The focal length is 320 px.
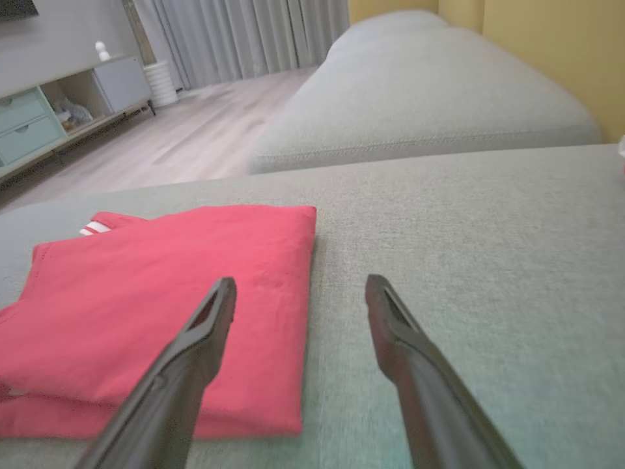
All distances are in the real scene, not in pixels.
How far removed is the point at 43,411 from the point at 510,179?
34.3 centimetres

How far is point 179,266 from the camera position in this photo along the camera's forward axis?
175 mm

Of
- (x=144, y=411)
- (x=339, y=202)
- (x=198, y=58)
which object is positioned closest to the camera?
(x=144, y=411)

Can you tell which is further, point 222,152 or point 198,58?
point 198,58

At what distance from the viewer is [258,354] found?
0.131 meters

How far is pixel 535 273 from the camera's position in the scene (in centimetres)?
17.6

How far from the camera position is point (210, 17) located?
3.253m

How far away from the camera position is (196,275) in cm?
16.8

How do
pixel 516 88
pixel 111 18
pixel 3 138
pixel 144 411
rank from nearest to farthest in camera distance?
pixel 144 411 → pixel 516 88 → pixel 3 138 → pixel 111 18

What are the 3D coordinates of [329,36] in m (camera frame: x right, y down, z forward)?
(0.153, -1.870, 3.181)

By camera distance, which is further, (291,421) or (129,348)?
(129,348)

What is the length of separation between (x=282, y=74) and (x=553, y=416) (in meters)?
3.566

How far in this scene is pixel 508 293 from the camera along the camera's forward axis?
168 mm

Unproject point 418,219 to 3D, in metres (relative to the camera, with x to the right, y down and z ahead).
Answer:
(0.075, -0.010, 0.233)

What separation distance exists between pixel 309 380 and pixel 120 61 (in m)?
3.012

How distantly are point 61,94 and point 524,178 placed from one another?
9.789ft

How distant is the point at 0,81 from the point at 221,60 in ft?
6.738

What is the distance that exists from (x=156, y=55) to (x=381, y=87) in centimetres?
351.6

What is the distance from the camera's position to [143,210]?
34.1 cm

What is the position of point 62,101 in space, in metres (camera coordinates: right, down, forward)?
(-1.778, -0.951, 2.218)

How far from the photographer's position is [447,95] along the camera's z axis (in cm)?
53.8

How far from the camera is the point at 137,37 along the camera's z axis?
2810mm
